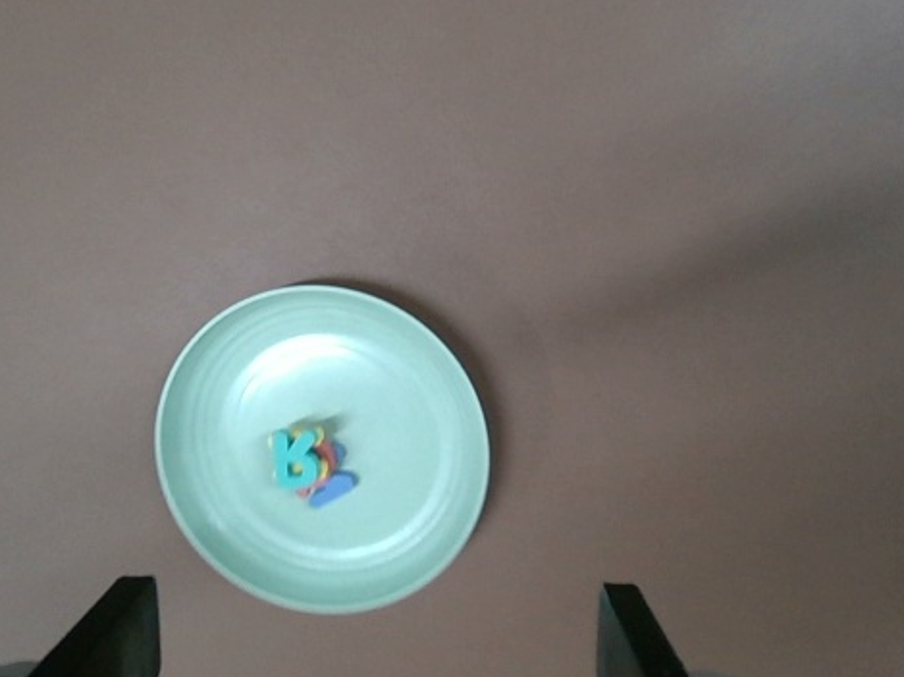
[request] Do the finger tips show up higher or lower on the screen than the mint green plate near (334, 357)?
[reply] lower
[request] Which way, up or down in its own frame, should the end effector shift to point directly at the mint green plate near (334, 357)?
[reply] up
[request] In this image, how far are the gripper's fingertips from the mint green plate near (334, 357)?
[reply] about 29.3 centimetres
